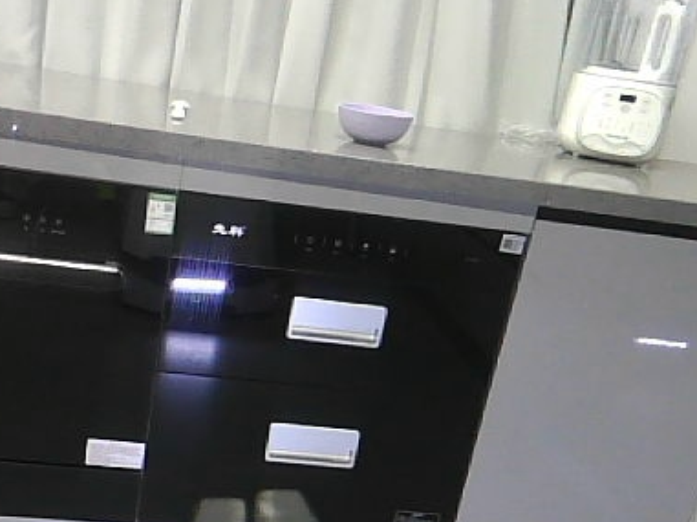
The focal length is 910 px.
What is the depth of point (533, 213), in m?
1.487
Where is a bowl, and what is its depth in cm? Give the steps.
Pixel: (377, 127)
Edge pixels: (338, 118), (406, 131)
Size in pixels = sqrt((406 - 338)**2 + (131 - 118)**2) = 69 px
Physical size ~ 11.7 cm
Distance = focal length * physical size / size in pixels = 910 * 11.7 / 69 = 154.3 cm
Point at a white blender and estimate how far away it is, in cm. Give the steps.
Pixel: (617, 108)
Edge pixels: (585, 55), (675, 81)
Size in pixels = sqrt((675 - 585)**2 + (81 - 55)**2) = 94 px
Physical size ~ 20.2 cm
Distance = focal length * physical size / size in pixels = 910 * 20.2 / 94 = 195.6 cm
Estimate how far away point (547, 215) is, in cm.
149.3
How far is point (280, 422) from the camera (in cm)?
158.7
